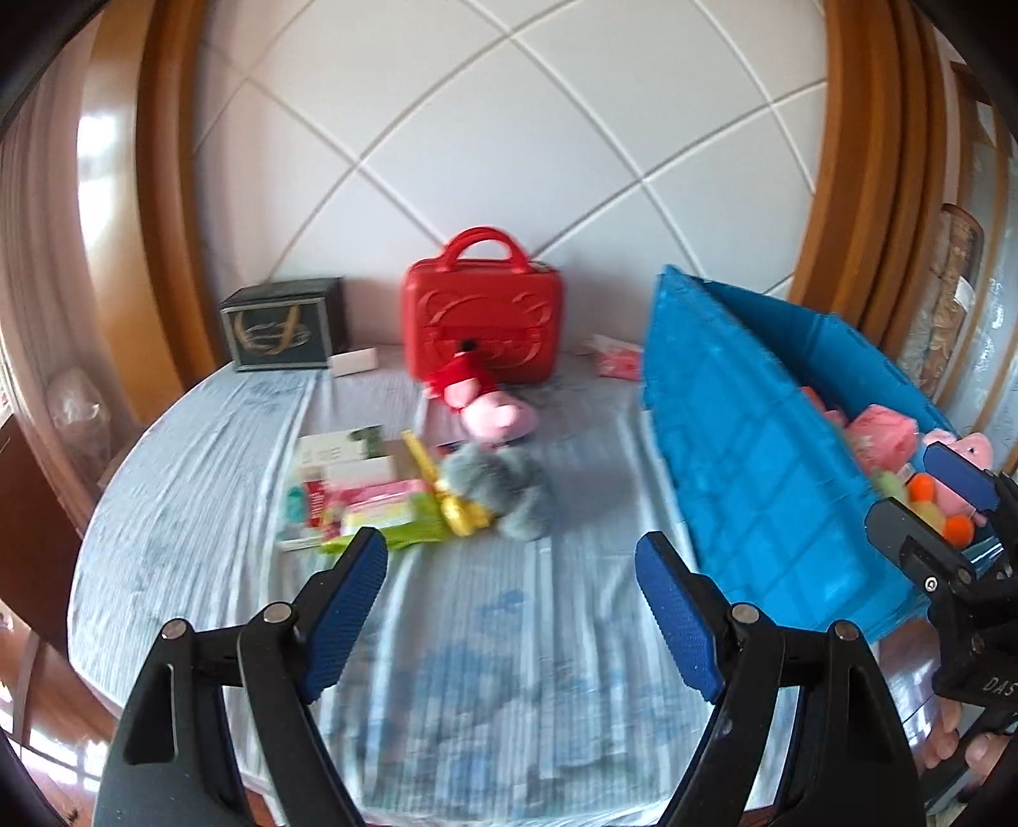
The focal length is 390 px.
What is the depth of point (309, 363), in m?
0.763
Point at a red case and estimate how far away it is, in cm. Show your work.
Pixel: (496, 303)
Endpoints: (402, 302), (561, 306)
Span in pixels = √((561 − 402)² + (306 − 302)²) = 159 px
Actual span ≈ 27.9 cm
Distance = focal length × actual span ÷ span in pixels = 390 × 27.9 ÷ 159 = 68.4 cm
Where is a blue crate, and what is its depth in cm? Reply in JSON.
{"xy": [775, 498], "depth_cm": 25.7}
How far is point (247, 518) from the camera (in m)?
0.464
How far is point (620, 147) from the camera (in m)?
0.611
